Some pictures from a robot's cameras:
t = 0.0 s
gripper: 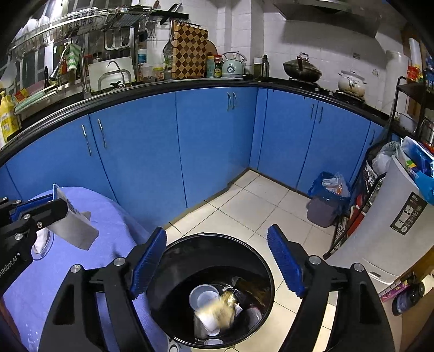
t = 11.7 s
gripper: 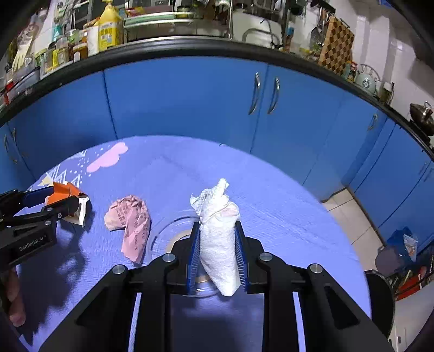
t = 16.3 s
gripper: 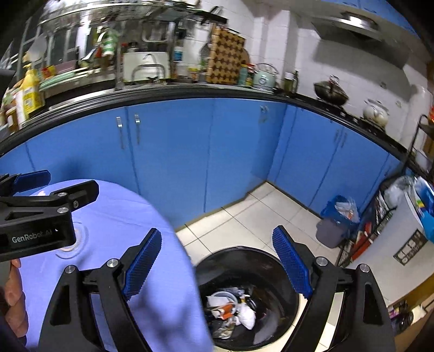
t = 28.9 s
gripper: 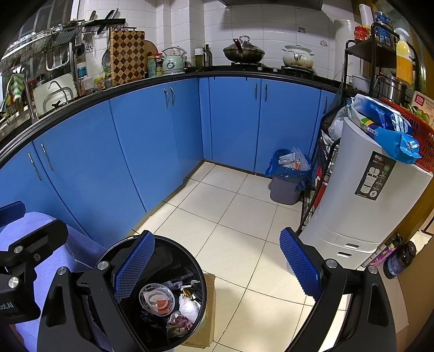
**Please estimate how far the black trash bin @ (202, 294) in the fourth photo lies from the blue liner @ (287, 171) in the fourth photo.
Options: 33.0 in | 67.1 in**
33.0 in

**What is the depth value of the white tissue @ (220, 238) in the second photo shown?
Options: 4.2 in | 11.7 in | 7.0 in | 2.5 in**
4.2 in

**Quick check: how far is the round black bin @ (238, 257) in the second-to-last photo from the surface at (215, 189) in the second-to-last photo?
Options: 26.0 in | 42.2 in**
26.0 in

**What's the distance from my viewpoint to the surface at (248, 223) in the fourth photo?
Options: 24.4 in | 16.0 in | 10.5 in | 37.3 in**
37.3 in

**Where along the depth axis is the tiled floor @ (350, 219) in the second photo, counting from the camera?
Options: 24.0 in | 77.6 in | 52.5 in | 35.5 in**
35.5 in

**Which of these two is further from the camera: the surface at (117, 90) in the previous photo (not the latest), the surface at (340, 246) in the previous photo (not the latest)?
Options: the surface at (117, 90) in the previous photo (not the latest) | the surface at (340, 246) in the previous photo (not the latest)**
the surface at (340, 246) in the previous photo (not the latest)

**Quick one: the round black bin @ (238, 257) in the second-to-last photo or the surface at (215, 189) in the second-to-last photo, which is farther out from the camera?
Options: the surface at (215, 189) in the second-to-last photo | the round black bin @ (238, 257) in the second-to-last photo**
the surface at (215, 189) in the second-to-last photo

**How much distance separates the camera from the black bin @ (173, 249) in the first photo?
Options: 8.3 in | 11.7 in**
11.7 in

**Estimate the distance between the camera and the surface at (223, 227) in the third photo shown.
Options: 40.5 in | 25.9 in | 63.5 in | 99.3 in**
40.5 in

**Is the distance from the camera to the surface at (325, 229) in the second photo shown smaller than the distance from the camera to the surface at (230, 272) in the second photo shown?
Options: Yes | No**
No

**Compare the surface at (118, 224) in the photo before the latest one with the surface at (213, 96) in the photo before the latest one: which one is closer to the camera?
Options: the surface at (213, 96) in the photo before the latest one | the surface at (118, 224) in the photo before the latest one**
the surface at (118, 224) in the photo before the latest one

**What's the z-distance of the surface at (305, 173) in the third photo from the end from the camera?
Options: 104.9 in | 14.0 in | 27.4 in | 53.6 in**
27.4 in

